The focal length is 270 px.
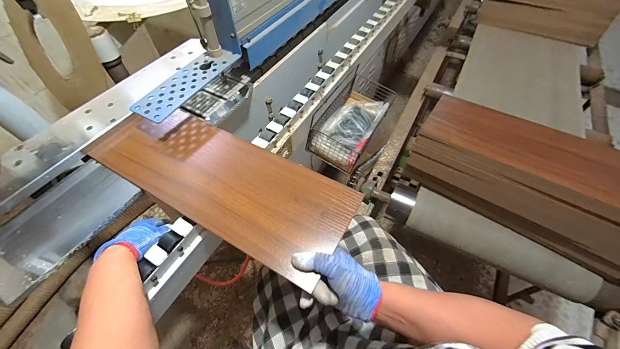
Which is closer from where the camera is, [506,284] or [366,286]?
[366,286]

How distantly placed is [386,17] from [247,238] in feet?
2.67

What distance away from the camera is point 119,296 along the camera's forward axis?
31.5 cm

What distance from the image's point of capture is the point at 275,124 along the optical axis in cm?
53.2

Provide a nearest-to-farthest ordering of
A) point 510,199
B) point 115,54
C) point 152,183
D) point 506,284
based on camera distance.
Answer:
1. point 152,183
2. point 510,199
3. point 115,54
4. point 506,284

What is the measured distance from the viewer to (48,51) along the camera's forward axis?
0.94 m

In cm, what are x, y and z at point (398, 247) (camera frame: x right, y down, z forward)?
(19.4, 15.9, 57.8)

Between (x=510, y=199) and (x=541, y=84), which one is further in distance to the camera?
(x=541, y=84)

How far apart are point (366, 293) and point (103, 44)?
1041 mm

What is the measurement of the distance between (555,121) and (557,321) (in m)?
0.94

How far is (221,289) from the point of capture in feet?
3.98

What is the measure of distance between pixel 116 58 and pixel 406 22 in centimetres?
173.0

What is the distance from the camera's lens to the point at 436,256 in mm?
1335

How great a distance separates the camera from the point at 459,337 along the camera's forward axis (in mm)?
326

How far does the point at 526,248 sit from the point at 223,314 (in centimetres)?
112.4

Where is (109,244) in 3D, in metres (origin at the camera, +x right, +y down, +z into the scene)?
(-0.272, 0.094, 0.360)

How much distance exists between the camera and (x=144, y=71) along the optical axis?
0.61 m

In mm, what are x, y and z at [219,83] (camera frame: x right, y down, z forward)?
(-209, -212, 615)

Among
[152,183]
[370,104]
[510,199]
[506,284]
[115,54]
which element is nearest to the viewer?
[152,183]

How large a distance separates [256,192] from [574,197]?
59.8 cm

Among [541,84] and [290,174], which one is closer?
[290,174]

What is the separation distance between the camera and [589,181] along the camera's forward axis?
51.1 centimetres

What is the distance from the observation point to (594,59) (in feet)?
3.81
